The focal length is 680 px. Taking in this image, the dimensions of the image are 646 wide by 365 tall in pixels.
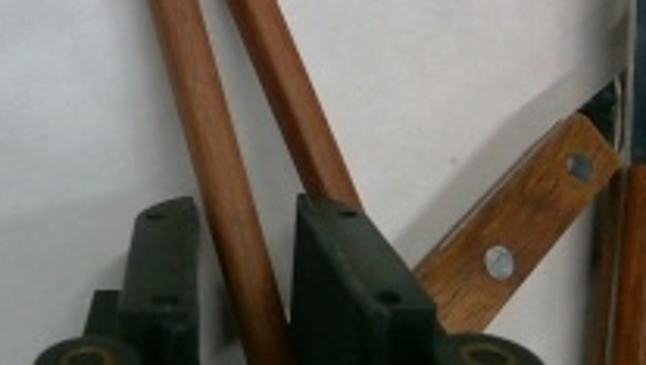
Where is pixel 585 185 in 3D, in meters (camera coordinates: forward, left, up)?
(0.138, -0.048, -0.001)

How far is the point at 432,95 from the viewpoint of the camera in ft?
0.467

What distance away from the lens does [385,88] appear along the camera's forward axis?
13.7 centimetres

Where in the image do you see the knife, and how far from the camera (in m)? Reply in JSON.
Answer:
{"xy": [641, 301], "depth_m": 0.137}

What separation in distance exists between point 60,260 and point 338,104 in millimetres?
60

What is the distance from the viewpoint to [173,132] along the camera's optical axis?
11.5cm

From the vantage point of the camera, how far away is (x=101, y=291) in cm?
10.0

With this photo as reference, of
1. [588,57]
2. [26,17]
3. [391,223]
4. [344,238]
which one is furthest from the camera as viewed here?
[588,57]

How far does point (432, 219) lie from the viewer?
0.445ft

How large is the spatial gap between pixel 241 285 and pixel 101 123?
0.039 metres

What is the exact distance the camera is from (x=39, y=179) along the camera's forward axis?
102 mm

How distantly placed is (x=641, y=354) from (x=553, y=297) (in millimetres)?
18

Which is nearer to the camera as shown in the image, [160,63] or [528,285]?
[160,63]

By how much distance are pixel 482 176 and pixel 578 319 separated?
3.5 cm

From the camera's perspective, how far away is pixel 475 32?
0.151 meters

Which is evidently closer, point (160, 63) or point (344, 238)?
point (344, 238)

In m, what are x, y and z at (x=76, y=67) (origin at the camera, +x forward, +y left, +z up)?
(0.109, 0.041, 0.020)

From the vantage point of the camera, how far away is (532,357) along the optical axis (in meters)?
0.074
